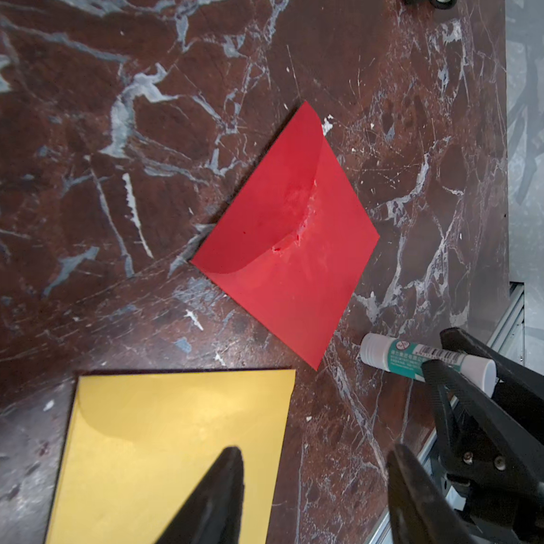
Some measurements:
Measured from the fingertips, the yellow envelope at column 169, row 441 is 3.3 inches away.
Measured at the fingertips, my distance to the glue stick at column 397, row 353 is 5.6 inches.
